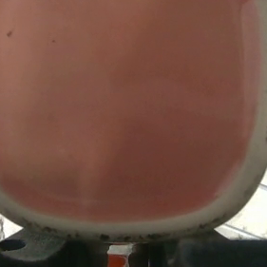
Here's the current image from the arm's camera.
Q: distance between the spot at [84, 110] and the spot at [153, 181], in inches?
around 0.8 in
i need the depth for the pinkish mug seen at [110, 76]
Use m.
around 0.076 m
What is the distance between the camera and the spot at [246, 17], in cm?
around 7.1 cm
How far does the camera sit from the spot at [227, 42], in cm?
around 7.2 cm
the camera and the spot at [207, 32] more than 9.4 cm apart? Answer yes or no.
no
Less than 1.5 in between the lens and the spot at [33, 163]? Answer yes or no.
no
